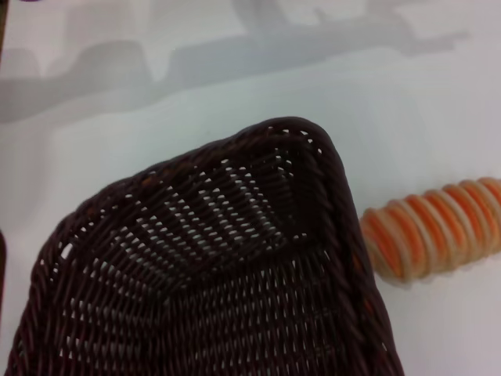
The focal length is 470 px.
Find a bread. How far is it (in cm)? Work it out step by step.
Pixel: (430, 227)
Edges: (427, 191), (449, 271)
Span in pixels = √((449 − 427)² + (271 − 191)²) = 83 px
Real span ≈ 6.0 cm
Depth = focal length × real span / span in pixels = 470 × 6.0 / 83 = 34.0 cm
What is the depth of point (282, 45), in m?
0.48
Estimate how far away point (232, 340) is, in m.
0.34
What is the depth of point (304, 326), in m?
0.34
